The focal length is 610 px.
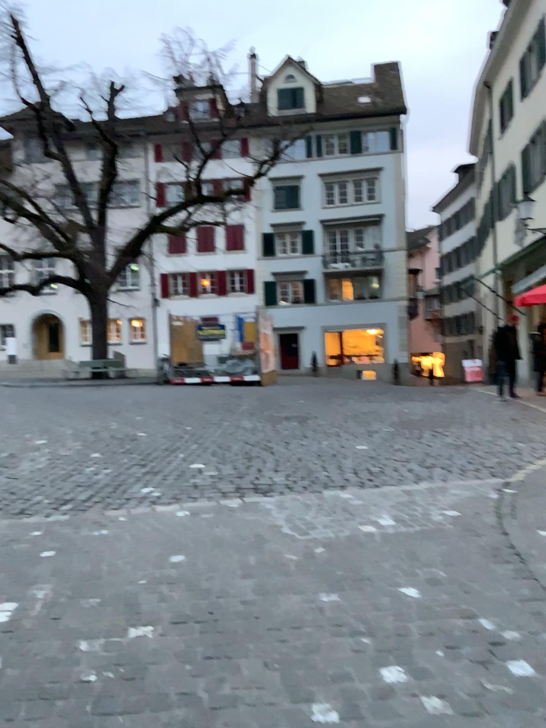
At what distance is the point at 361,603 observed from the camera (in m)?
3.01

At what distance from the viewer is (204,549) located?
3.80 meters

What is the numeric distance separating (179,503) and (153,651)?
2.22 metres

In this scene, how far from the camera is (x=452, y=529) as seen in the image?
4.07m

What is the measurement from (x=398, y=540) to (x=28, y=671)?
2.31 metres

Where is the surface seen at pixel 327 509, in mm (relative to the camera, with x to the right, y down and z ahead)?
(416, 1152, 4578)

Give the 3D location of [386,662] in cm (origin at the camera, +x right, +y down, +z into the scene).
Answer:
(47, 124, 247)

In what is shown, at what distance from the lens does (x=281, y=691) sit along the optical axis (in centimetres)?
226

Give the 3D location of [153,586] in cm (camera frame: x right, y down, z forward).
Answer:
(-63, 123, 325)

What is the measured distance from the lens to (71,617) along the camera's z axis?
2902mm

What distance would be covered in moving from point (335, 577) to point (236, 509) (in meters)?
1.44

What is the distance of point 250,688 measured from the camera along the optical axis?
2.28 metres

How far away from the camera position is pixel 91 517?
4.46m

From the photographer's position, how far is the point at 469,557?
358cm

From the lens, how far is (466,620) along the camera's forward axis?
9.26 ft
